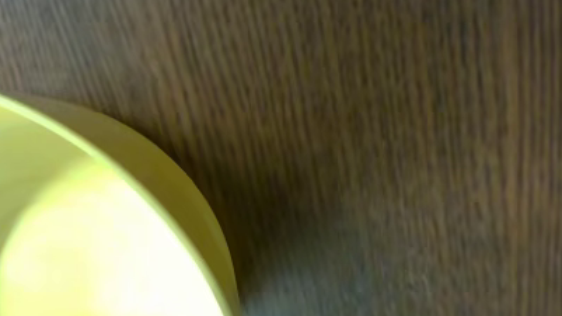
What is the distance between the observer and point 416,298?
123 millimetres

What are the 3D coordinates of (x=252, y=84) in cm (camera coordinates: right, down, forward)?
(-0.7, -1.7, 11.1)

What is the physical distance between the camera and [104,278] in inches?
4.95

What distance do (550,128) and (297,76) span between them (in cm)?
6.0

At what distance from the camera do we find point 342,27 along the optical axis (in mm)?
107

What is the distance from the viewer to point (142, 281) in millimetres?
125

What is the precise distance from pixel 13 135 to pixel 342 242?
0.091 metres

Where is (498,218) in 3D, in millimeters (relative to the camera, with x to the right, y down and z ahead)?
(54, 15, 116)

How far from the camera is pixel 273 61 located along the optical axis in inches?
4.32

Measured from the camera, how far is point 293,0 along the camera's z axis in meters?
0.106

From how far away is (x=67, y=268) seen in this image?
4.96 inches

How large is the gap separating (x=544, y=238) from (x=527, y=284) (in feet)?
0.044

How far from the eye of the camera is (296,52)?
4.29 inches

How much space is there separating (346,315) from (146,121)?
0.076 m

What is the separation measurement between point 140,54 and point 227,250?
5.4 cm

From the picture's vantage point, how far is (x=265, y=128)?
0.374ft

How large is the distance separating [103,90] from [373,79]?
0.067m

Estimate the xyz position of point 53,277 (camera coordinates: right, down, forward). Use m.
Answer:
(-0.067, 0.035, 0.127)
